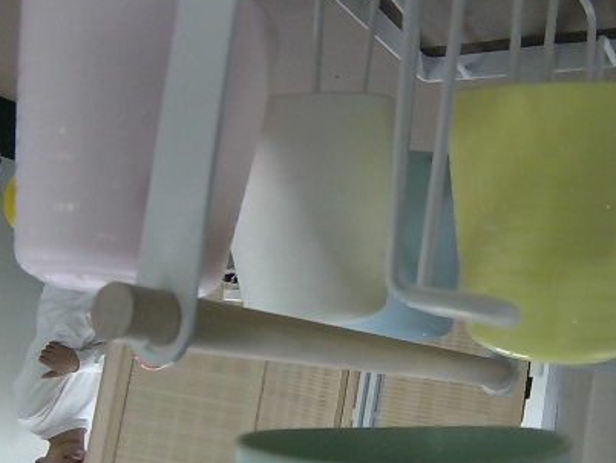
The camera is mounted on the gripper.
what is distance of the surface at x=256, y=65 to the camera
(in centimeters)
About 20.5 cm
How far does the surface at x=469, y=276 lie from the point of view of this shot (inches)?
About 9.0 in
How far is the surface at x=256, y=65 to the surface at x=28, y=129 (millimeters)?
About 63 mm
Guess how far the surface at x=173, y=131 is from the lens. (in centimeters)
About 16.9 cm
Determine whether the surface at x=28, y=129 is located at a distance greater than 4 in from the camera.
Yep
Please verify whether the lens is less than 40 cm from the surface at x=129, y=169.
Yep
